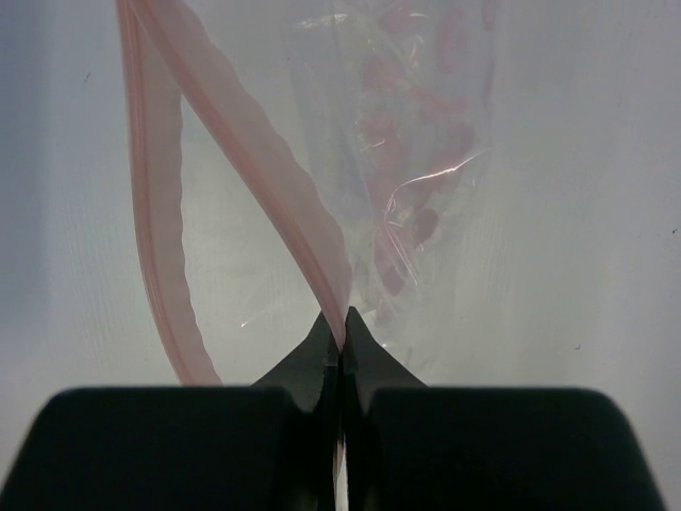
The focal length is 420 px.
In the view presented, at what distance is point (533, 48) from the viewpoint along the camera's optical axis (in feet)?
0.963

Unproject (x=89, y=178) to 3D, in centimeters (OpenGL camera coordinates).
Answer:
(-18.9, 6.1, -30.6)

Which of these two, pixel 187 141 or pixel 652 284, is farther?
pixel 652 284

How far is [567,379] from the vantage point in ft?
1.213

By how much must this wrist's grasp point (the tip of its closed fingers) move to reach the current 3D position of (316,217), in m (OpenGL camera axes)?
(-0.020, 0.052, -0.169)

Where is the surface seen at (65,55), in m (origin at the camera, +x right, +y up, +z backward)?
(-0.192, 0.140, -0.283)

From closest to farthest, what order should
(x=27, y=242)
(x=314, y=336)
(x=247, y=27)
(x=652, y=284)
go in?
(x=314, y=336)
(x=247, y=27)
(x=27, y=242)
(x=652, y=284)

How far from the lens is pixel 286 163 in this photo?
0.307 meters

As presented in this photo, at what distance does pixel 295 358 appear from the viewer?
97 mm

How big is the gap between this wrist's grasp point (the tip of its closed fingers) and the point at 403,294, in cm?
19.6

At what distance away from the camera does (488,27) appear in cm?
28.9

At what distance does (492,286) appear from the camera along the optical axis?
0.342m

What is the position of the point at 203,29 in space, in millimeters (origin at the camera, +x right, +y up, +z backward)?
(-96, 157, -282)

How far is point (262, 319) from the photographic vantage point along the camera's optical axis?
34.1cm

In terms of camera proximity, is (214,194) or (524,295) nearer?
(214,194)

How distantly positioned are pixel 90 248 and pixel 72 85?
0.118 meters

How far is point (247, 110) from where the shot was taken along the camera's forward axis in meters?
0.296

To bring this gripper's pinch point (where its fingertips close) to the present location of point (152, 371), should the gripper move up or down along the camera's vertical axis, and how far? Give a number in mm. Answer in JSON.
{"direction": "down", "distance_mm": 74}

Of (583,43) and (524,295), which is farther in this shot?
(524,295)

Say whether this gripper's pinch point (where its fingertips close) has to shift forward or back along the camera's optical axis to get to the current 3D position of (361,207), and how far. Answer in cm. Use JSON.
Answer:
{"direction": "forward", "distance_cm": 16.5}

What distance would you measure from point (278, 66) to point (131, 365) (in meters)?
0.267

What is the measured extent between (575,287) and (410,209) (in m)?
0.157

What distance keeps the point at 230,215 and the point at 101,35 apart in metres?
0.147

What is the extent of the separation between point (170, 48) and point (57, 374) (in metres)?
0.278

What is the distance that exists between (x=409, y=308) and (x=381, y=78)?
6.97 inches

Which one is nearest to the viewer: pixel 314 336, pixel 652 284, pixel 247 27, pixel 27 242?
pixel 314 336

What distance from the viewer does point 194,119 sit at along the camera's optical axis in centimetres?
29.6
